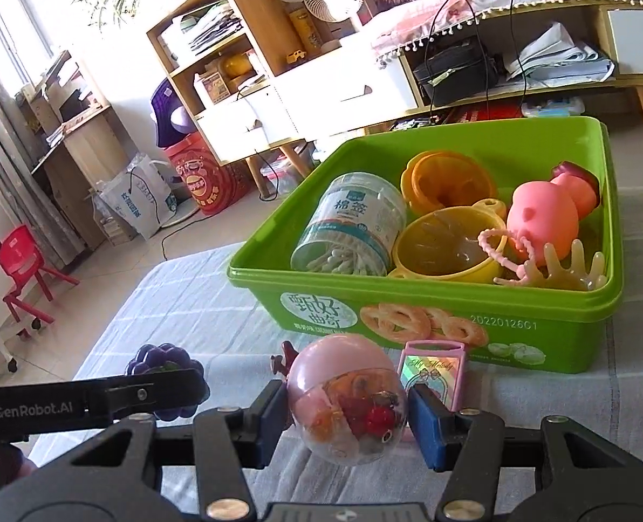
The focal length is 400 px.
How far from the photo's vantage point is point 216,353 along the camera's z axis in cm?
33.1

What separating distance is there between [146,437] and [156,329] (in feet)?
1.239

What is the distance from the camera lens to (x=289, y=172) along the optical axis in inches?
54.90

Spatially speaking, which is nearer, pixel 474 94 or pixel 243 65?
pixel 474 94

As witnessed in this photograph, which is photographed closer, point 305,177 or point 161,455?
point 161,455

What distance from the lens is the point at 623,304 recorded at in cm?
19.4

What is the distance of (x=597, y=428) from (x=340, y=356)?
0.453 feet

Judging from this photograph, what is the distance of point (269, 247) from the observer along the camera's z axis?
31.8cm

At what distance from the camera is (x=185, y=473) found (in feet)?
0.791

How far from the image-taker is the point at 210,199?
5.358 feet

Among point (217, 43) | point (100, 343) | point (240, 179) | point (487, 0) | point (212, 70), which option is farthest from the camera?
point (240, 179)

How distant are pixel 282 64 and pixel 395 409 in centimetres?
124.0

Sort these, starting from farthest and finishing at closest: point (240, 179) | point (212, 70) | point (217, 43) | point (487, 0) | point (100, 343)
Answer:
point (240, 179) > point (212, 70) > point (217, 43) > point (487, 0) > point (100, 343)

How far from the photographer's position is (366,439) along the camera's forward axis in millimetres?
121

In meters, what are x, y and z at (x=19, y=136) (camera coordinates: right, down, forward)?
(-2.097, -0.919, 2.112)

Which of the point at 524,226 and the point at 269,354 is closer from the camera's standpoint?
the point at 524,226

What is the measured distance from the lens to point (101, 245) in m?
2.346

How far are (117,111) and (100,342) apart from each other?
1.828 m

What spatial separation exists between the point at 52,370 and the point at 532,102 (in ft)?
6.286

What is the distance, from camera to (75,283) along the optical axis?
1.983 metres

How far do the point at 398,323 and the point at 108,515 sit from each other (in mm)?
198

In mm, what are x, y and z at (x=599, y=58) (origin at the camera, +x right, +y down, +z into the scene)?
(651, -511, 705)

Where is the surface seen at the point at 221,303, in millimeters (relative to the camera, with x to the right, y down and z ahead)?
(-101, 41, 395)
